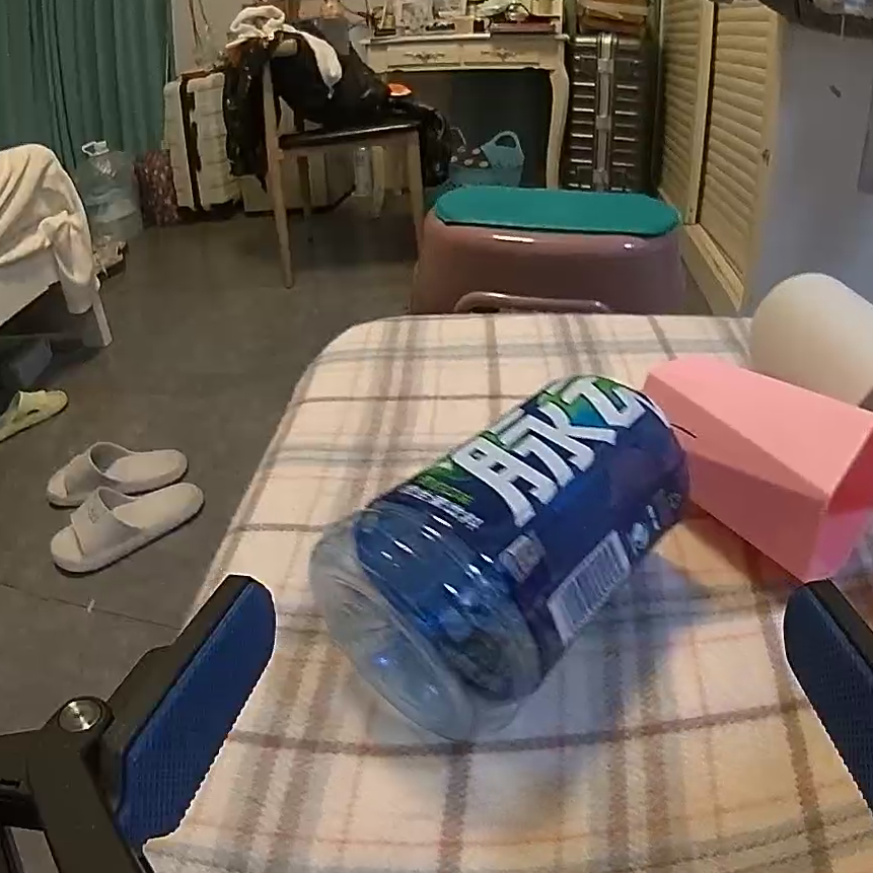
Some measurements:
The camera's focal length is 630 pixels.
### Which is farther from the spot the photo was taken from, the plaid tablecloth near (602,849) or the purple stool near (552,261)?
I think the purple stool.

### Width of the blue plastic bottle near (511,544) please. (in millimeters)
Best guess: 61 mm.

### Depth of the pink faceted cup near (775,463) from the viewer, in millimeters?
The depth is 194 mm.

### The blue plastic bottle near (511,544) and the plain white cup near (856,362): which is further from the camera?
The plain white cup, it's more distant.

